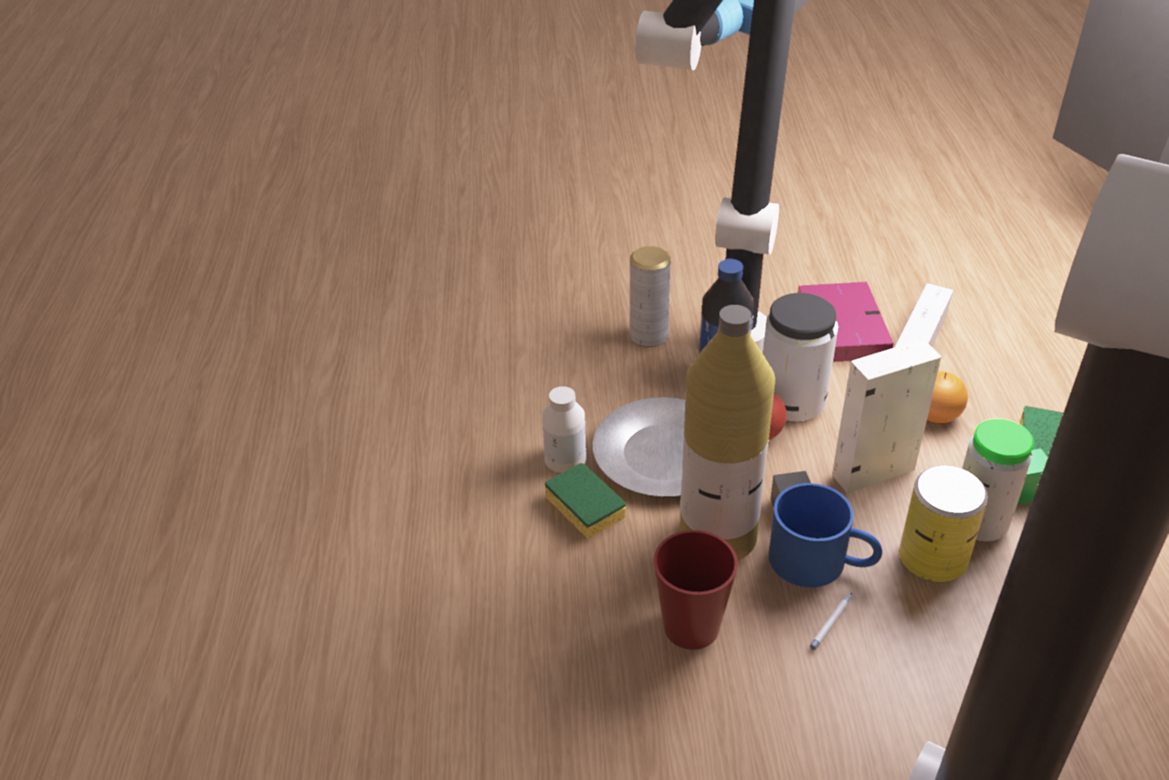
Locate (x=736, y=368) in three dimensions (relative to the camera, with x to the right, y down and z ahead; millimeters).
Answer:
(146, -21, 1092)

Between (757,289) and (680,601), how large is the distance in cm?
51.2

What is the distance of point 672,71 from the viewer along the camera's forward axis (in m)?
2.176

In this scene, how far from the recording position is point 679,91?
2112mm

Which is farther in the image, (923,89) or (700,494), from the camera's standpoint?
(923,89)

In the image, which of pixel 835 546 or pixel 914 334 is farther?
pixel 914 334

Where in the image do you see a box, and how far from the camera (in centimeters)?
(884, 415), 126.3 centimeters

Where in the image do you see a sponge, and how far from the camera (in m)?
[584,500], 1.296 m

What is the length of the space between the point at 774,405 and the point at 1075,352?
0.458m

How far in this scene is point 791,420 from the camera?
4.643 ft

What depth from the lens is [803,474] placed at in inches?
51.15

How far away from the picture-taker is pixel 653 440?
4.587 ft

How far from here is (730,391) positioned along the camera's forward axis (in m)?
1.097

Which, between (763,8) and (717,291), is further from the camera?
(717,291)

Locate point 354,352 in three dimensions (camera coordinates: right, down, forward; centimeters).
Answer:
(-31.4, -5.2, 155.0)

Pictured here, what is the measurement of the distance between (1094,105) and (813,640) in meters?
0.915

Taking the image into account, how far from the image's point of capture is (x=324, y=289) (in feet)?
5.453

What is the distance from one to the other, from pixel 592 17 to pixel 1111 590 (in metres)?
1.948

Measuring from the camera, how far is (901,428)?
129.1 cm
